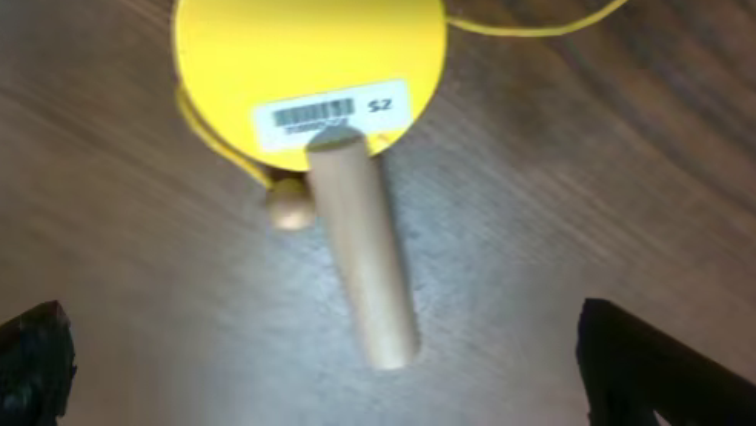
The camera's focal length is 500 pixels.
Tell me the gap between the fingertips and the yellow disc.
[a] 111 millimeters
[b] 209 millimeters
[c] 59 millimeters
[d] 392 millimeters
c

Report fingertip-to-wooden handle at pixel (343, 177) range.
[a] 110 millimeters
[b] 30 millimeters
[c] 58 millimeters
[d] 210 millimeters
b

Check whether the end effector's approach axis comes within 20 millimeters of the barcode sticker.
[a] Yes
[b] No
b

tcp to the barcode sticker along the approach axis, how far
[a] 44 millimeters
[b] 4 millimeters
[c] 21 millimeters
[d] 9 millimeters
c

